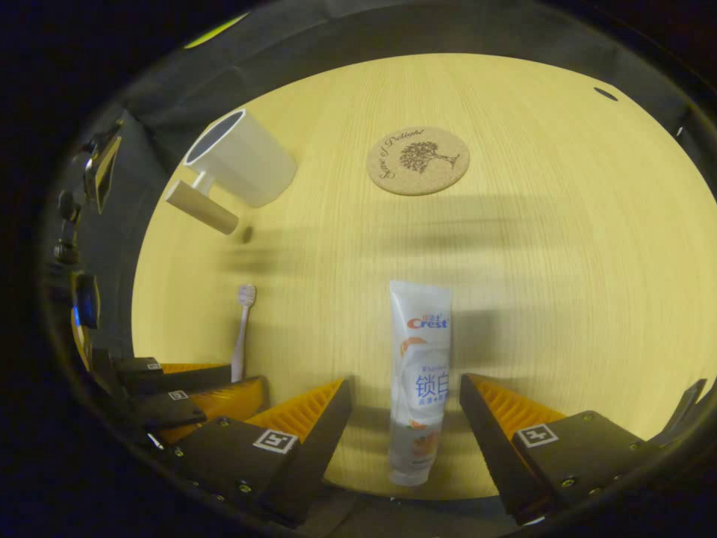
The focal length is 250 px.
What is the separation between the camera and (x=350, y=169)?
0.700 ft

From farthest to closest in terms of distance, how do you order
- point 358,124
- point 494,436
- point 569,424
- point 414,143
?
point 358,124
point 414,143
point 494,436
point 569,424

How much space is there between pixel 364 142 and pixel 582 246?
233 millimetres

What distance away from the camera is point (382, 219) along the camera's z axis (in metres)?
0.186

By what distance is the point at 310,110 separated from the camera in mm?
286

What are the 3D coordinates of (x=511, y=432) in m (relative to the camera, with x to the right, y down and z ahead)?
(0.057, 0.076, 0.060)

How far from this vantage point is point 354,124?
23.7 cm

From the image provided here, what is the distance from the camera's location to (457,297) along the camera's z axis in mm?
149

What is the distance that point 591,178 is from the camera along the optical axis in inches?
4.96

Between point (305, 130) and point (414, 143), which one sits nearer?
point (414, 143)

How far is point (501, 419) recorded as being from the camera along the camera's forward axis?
72 millimetres

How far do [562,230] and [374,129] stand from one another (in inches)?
8.59

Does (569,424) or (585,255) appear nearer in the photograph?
(569,424)

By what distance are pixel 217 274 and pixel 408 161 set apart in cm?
23.9

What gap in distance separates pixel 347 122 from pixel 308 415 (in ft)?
1.048

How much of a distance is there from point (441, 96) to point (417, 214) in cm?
20.7

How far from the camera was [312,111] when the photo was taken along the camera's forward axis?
28.3 centimetres

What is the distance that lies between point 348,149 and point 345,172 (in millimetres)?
37

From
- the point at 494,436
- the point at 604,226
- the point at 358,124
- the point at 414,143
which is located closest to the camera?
the point at 494,436

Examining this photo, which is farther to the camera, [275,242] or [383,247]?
[275,242]

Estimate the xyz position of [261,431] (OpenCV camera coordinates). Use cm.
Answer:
(-4.4, 7.2, 6.9)

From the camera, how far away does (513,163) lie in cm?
15.9

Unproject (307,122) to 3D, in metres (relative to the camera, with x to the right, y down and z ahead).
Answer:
(-0.084, -0.232, 0.275)
